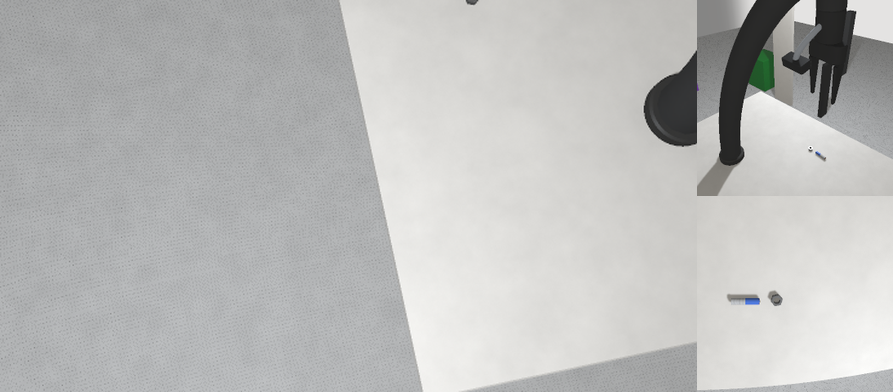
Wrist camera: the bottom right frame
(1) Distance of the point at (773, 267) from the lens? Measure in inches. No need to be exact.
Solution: I'd estimate 16 in.
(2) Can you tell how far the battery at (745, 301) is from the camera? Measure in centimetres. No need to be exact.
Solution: Around 41 cm.
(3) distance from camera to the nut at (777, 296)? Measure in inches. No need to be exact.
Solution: Approximately 17 in.
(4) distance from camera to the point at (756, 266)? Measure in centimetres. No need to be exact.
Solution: It's about 41 cm away.
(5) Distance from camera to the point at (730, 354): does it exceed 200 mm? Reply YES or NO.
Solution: YES
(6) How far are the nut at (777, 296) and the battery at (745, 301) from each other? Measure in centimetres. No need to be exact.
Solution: ~5 cm
